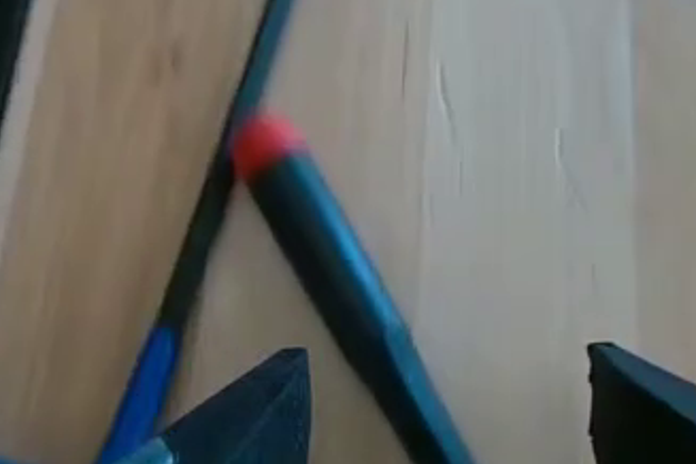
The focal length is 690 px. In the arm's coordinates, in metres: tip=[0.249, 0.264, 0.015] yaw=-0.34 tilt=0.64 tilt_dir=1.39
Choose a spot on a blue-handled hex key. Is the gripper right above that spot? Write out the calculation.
Blue-handled hex key: pixel (130, 403)
Going straight down, the gripper lands at: (457, 387)
Offset right in the image: about -0.063 m
Offset up in the image: about -0.003 m
Image right, in the arm's axes = (cos(yaw), sin(yaw)) = (cos(-0.34), sin(-0.34)) = (0.943, -0.333)
Image up, in the arm's axes = (-sin(yaw), cos(yaw)) = (0.333, 0.943)
Move = offset right * image right + offset up * image up = -0.063 * (0.943, -0.333) + (-0.003) * (0.333, 0.943) = (-0.060, 0.018) m
Goal = tip + move = (0.249, 0.264) + (-0.060, 0.018) = (0.189, 0.282) m
Length of the move = sqrt((-0.060)^2 + 0.018^2) = 0.063 m
Lined up (within 0.02 m)? 0.063 >= 0.02, so no
